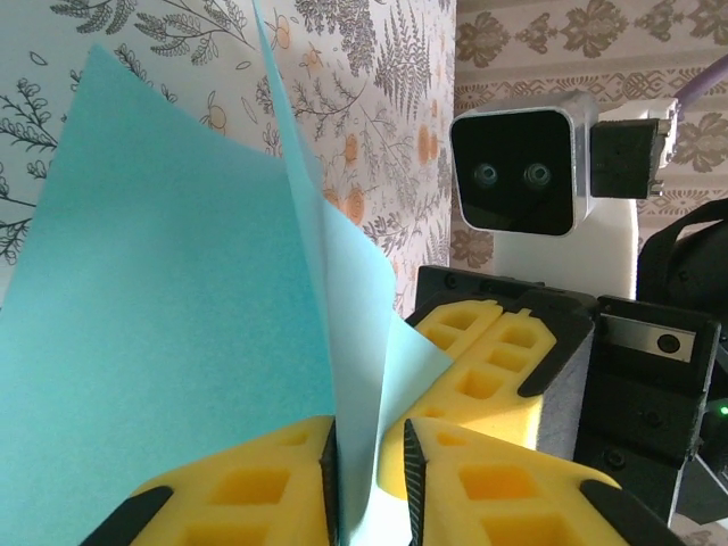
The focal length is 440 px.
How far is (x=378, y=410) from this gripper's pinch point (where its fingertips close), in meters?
0.005

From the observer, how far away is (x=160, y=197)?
14.6 centimetres

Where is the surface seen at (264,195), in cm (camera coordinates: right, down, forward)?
(-3.9, -3.0, 16.6)

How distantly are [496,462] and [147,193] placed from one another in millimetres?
130

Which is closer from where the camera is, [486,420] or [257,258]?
[486,420]

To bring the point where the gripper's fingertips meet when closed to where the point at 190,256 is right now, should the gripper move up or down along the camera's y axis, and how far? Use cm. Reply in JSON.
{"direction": "up", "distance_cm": 4.0}

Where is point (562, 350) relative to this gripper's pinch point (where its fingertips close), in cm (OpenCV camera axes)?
(5.0, -1.4, 2.4)

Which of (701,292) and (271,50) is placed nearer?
(701,292)

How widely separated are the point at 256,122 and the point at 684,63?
0.547m

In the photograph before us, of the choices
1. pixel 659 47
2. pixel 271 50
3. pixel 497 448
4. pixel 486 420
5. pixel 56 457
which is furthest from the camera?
pixel 659 47

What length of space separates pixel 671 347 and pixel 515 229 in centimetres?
6.0

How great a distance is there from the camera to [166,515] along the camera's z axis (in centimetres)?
5.7

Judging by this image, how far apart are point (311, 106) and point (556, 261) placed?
0.515ft

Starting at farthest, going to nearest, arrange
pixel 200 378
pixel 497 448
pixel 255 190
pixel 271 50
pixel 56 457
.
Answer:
1. pixel 271 50
2. pixel 255 190
3. pixel 200 378
4. pixel 56 457
5. pixel 497 448

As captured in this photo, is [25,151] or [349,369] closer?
[349,369]

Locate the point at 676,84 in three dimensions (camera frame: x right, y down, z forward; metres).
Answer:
(0.363, -0.222, 0.516)

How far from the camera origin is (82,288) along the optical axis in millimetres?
128

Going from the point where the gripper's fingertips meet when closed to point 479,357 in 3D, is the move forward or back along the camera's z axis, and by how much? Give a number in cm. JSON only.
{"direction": "forward", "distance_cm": 2.7}

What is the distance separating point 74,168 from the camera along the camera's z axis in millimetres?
126

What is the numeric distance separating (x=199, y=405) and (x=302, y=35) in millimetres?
191

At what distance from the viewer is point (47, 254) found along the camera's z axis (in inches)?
4.77

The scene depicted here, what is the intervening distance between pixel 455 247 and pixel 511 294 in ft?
1.693

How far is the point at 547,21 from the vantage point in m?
0.556

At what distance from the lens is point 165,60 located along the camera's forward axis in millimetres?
154

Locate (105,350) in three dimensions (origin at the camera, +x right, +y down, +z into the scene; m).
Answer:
(-0.078, 0.023, 0.131)

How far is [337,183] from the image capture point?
0.283 metres

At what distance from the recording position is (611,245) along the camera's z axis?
15.4 centimetres
